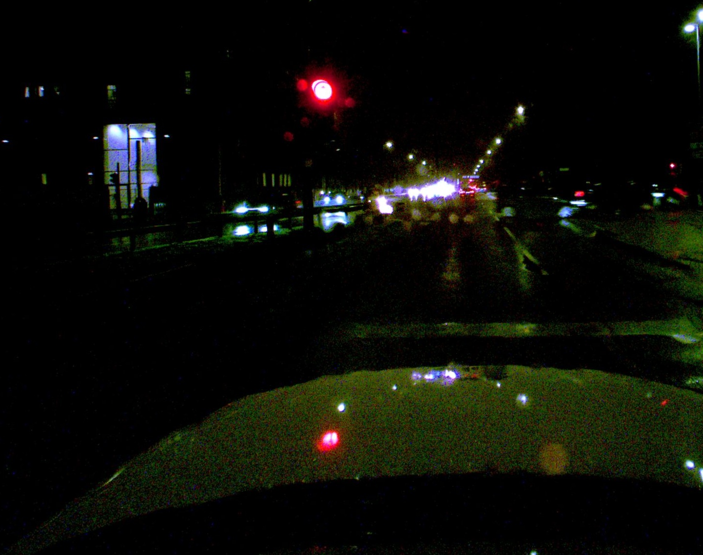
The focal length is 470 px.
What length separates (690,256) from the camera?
8.66m

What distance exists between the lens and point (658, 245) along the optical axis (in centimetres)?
1024

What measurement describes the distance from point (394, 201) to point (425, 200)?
2331 cm

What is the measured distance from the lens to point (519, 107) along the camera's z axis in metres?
47.8

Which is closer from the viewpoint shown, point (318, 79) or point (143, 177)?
point (318, 79)

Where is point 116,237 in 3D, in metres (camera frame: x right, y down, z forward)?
(-5.29, -1.04, 12.69)

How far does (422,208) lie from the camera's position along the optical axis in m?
41.6

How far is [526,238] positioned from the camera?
13220 mm

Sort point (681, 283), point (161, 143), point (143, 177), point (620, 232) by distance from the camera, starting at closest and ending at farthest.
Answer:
1. point (681, 283)
2. point (620, 232)
3. point (143, 177)
4. point (161, 143)

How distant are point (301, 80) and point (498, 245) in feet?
21.3

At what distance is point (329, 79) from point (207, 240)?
259 inches

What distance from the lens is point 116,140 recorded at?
101ft

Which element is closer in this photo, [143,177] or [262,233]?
[262,233]

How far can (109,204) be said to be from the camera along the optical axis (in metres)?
36.7

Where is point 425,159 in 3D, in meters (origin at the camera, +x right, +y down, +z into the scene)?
(6.50, -10.18, 40.74)

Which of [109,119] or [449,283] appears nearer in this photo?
[449,283]

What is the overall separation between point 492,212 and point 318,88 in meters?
14.7

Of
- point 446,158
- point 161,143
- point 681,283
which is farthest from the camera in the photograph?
point 161,143

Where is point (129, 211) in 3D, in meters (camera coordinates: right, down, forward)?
(-12.77, -4.13, 31.90)

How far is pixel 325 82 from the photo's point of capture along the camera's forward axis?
343 inches

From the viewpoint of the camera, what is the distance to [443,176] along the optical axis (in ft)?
134

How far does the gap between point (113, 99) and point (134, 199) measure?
68.2ft

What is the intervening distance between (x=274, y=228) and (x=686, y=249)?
35.5ft
